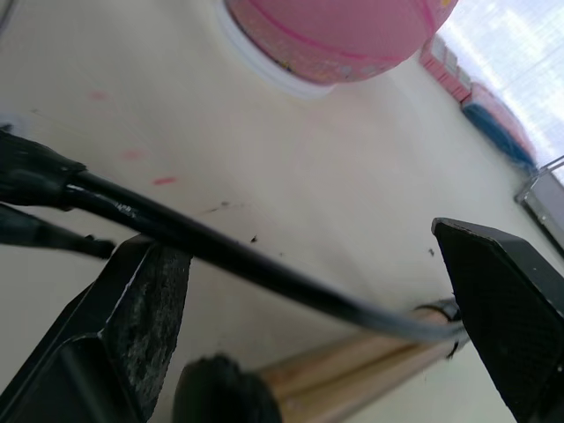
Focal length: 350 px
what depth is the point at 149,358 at It's 2.7 in away.
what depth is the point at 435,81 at It's 23.1 in away.
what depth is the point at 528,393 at It's 2.5 in away.
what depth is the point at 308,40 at It's 8.9 in away.
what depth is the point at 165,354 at It's 3.0 in away.
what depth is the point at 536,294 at It's 2.4 in away.
